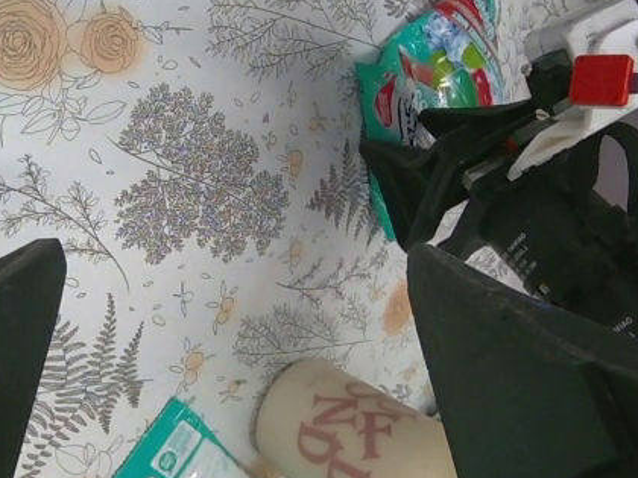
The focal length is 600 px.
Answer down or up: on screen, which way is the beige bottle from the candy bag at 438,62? down
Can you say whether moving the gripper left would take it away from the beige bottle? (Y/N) Y.
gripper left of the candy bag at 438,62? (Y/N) Y.
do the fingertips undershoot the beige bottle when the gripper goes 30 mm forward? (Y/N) N.
